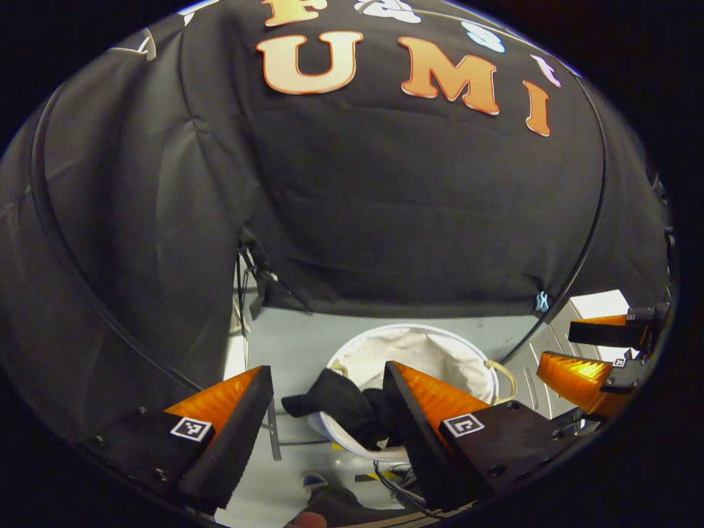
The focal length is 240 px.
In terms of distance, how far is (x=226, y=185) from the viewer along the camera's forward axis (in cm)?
72.1

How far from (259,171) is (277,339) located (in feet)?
2.842

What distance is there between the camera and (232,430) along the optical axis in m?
0.063

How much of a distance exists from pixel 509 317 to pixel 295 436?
132.7 cm

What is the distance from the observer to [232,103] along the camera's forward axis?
1.785ft

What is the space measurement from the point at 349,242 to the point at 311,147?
1.413 ft

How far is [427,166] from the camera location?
26.80 inches

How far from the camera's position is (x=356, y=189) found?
2.523 ft

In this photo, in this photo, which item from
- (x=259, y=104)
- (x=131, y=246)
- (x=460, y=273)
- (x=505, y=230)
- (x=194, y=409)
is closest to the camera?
(x=194, y=409)

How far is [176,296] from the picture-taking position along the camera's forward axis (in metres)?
0.600

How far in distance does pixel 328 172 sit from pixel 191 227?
50.6cm

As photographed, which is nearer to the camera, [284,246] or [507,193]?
[507,193]

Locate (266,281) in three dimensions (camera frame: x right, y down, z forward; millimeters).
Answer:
(-408, 94, 1069)

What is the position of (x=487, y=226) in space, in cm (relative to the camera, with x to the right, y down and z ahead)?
(51.9, -15.9, 77.8)

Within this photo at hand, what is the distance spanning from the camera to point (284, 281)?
1068mm

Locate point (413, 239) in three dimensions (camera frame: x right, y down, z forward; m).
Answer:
(0.238, -0.106, 0.870)

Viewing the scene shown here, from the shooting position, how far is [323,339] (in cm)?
107.4

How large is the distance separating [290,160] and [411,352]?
0.788 metres

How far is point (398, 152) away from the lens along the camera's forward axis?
26.15 inches

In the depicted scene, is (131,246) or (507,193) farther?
(507,193)

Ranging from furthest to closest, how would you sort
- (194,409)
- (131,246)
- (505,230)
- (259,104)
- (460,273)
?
(460,273)
(505,230)
(259,104)
(131,246)
(194,409)

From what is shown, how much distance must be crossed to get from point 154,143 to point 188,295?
586 millimetres

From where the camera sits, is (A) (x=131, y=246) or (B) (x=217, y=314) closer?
(A) (x=131, y=246)
